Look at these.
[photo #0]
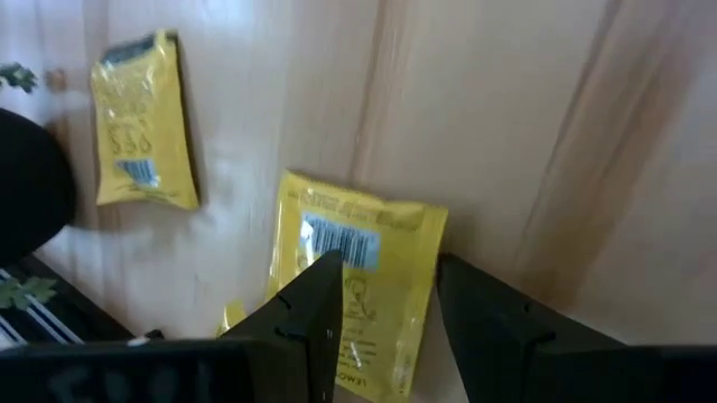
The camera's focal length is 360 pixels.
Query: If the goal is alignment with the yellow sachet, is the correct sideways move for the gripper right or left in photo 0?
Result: left
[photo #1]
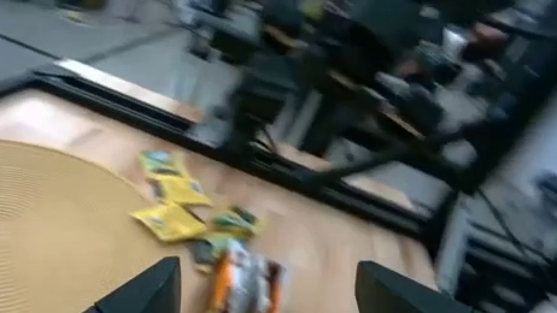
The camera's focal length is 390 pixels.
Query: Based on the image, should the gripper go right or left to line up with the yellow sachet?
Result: left
